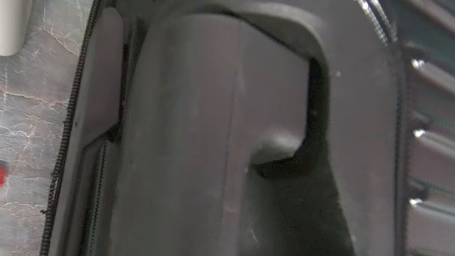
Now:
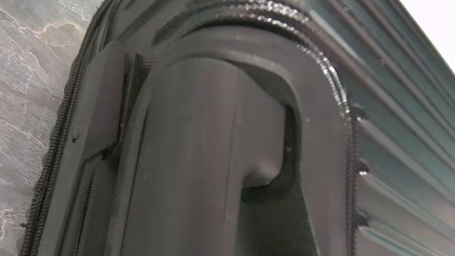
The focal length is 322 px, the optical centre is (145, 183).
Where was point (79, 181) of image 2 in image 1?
moved
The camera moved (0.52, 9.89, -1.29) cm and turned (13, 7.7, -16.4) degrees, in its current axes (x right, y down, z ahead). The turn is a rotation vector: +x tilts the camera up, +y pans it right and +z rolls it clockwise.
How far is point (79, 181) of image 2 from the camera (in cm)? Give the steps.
Match in image 1: it moved, so can't triangulate
Depth by eye ≈ 12.5 cm
